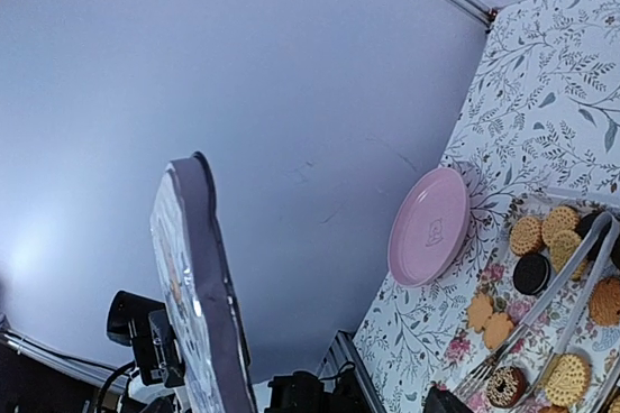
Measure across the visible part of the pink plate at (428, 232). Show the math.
Actual size ~ 19.4 cm
Edges: (407, 286), (453, 170)
Apparent size = sqrt((453 - 407)**2 + (286 - 170)**2) = 125 px
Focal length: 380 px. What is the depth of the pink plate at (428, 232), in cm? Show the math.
Distance from the camera = focal length * actual size / apparent size = 380 * 19.4 / 125 = 59.0 cm
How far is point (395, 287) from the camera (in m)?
0.637
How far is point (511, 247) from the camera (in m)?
0.392
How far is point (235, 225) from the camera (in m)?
0.699
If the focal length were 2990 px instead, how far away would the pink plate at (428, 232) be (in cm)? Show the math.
Distance from the camera = focal length * actual size / apparent size = 2990 * 19.4 / 125 = 464.0 cm
